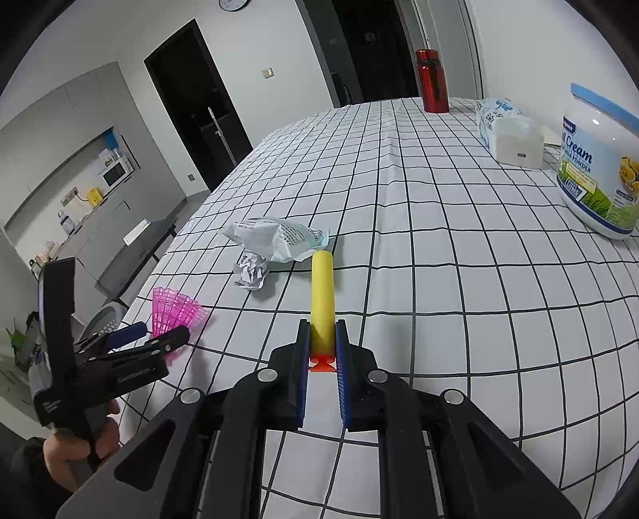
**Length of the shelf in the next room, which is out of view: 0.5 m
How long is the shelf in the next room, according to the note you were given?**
0.5 m

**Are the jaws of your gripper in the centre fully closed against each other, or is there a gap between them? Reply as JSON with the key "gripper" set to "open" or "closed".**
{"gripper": "open"}

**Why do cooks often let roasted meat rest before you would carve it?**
Resting helps the meat hold on to its juices when it is cut.

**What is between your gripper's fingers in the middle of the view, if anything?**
A yellow stick-like object with an orange end

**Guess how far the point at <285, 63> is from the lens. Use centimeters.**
About 146.7 cm from the camera.

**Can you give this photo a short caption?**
Robot gripper working over a grid-patterned table

